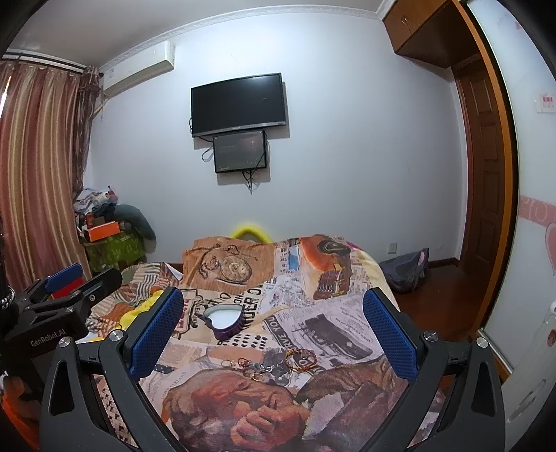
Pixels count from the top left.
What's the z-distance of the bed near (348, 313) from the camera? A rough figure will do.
0.5 meters
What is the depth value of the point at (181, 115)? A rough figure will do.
1.5 meters
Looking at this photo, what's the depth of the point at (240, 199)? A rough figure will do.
1.7 meters
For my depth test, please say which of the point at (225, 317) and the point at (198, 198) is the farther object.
The point at (198, 198)
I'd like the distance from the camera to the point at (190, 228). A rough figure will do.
1.8 meters
